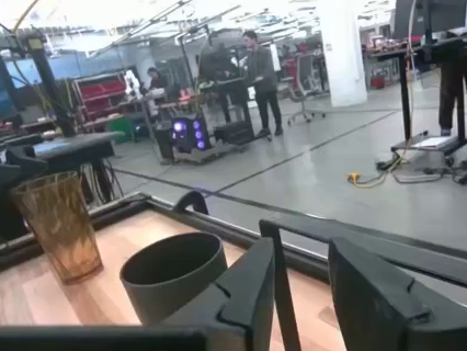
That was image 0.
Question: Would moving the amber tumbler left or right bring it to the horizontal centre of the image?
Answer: right

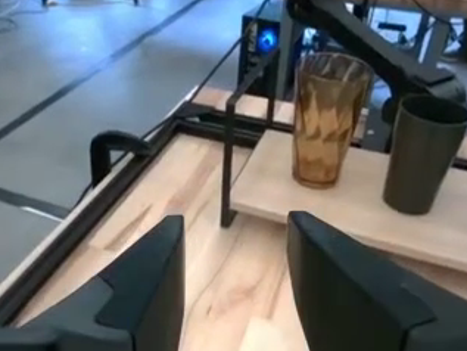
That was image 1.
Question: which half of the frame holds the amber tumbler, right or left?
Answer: right

